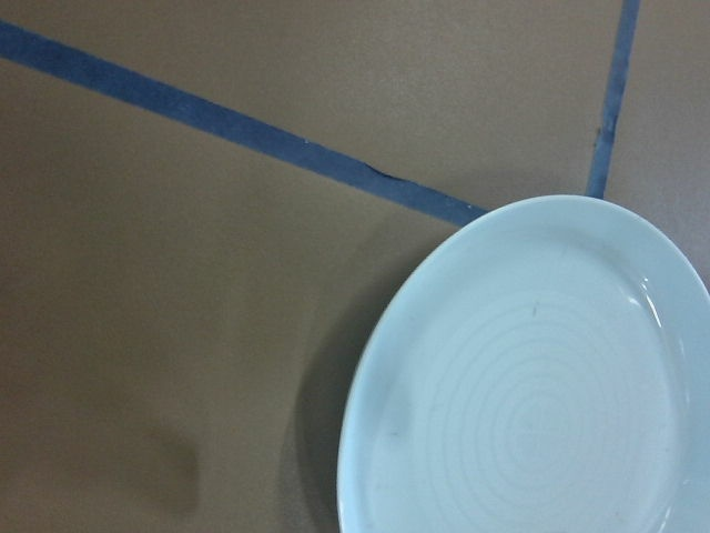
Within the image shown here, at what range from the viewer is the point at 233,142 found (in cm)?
16.2

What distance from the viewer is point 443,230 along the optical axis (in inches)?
7.49

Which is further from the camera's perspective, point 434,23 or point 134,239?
point 434,23

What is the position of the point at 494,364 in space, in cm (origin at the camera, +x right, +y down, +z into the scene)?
(5.2, 3.6, 19.5)

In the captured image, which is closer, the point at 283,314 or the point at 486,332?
the point at 283,314

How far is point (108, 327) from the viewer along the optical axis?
0.149 meters

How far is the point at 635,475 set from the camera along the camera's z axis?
0.737 ft

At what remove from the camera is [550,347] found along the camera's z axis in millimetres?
206

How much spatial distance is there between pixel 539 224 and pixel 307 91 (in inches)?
3.83

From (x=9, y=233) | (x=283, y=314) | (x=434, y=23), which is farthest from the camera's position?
(x=434, y=23)

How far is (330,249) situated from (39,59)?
0.326 ft

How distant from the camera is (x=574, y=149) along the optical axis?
21.4 cm

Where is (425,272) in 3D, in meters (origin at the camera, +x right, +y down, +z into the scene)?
(0.023, 0.001, 0.173)

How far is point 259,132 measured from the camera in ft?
0.541

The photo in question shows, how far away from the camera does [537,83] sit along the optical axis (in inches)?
8.14

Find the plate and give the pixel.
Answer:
[533, 389]

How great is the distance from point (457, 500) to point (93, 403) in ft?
0.422

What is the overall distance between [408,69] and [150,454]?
0.153 metres
